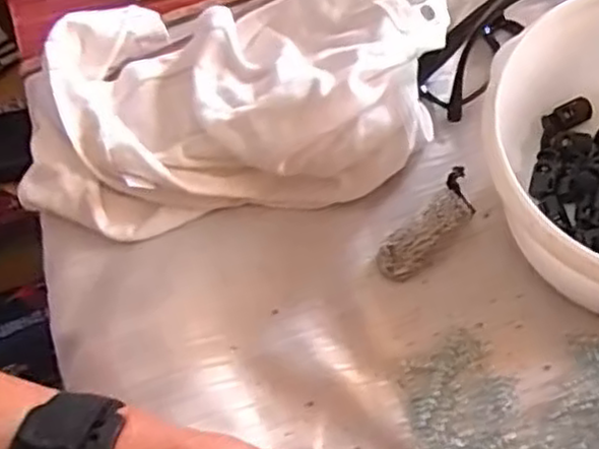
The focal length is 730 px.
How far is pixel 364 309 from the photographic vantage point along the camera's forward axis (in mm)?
360

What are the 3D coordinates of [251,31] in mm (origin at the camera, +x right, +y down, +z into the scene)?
(-26, -111, 431)

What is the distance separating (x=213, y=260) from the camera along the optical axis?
1.308 ft

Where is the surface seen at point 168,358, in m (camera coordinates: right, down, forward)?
(-0.060, 0.064, 0.363)

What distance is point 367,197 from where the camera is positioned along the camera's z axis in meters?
0.39

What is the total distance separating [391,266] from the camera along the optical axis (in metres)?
0.36

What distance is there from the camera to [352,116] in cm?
35.3

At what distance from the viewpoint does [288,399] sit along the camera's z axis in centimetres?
35.3

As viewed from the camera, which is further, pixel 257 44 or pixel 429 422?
pixel 257 44

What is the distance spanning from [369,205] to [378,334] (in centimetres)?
7.2

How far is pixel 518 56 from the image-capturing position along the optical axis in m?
0.33

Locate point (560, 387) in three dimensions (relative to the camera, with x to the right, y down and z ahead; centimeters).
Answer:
(12.1, 7.6, 32.2)

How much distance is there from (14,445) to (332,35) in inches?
9.83

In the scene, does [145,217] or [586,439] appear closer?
[586,439]

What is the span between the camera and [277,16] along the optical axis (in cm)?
42.5

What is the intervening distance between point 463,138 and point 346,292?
0.359 feet

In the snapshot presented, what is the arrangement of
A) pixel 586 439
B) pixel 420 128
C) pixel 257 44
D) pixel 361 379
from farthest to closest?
pixel 257 44 > pixel 420 128 > pixel 361 379 > pixel 586 439

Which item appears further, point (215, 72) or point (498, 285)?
point (215, 72)

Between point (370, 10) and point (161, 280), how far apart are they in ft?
0.60

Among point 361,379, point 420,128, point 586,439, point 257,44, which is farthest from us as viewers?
point 257,44

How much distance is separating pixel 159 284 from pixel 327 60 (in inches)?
5.74

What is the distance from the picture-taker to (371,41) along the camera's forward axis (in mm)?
376

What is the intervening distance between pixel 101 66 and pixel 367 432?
0.853ft
